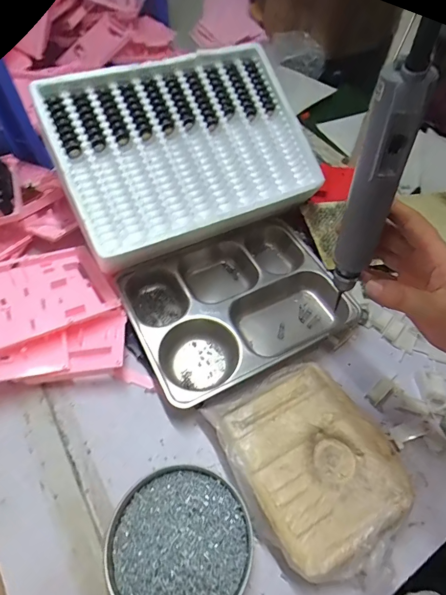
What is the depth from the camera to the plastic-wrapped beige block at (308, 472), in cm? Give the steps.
Edge pixels: (271, 377), (367, 572)
Physical size across the line of sight ≈ 23.7 cm
Size in pixels = √((367 - 271)² + (572 - 377)²) = 217 px
Focal length ≈ 370 px
Distance = focal length · physical size / size in pixels = 370 · 23.7 / 217 = 40.4 cm
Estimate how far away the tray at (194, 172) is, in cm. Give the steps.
Edge pixels: (60, 181), (286, 100)
Physical size across the line of sight ≈ 33.7 cm
Size in pixels = √((286 - 60)² + (181 - 100)²) = 240 px
Distance = focal length · physical size / size in pixels = 370 · 33.7 / 240 = 52.0 cm
